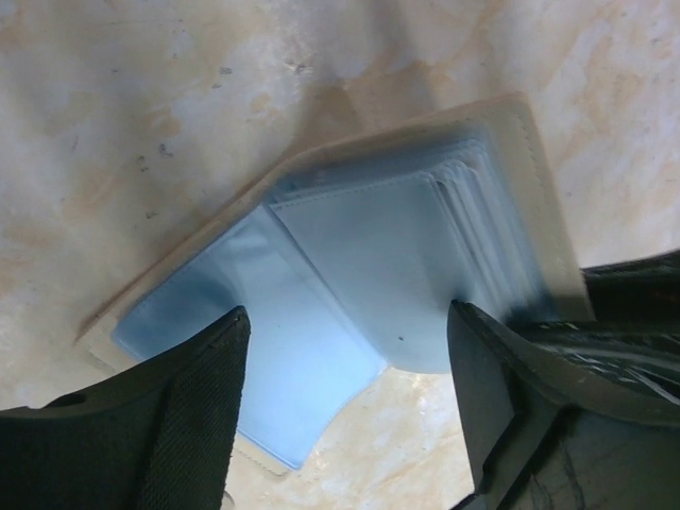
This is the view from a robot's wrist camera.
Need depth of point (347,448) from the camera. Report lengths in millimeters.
217mm.
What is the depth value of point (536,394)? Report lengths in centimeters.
8.3cm.
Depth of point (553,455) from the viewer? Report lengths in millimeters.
73mm.
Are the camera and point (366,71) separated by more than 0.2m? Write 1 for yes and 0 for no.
0
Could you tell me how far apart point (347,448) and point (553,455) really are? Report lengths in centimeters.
15.9cm.
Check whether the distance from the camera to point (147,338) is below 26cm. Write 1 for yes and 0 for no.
1
